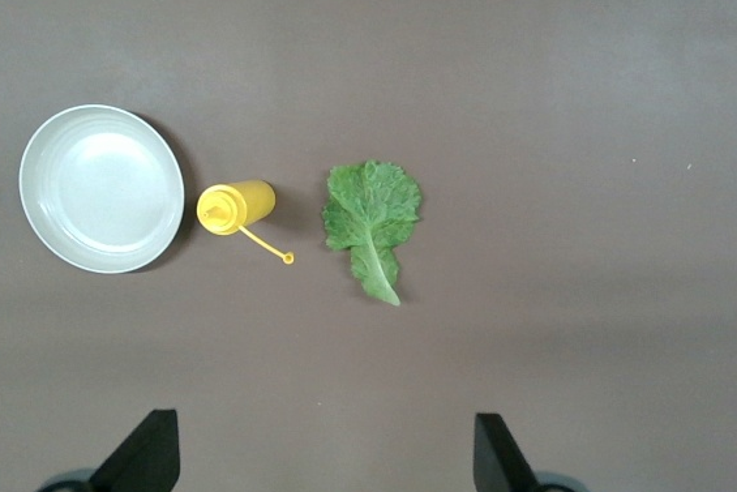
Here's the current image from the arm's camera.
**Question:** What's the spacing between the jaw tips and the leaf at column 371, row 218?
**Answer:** roughly 433 millimeters

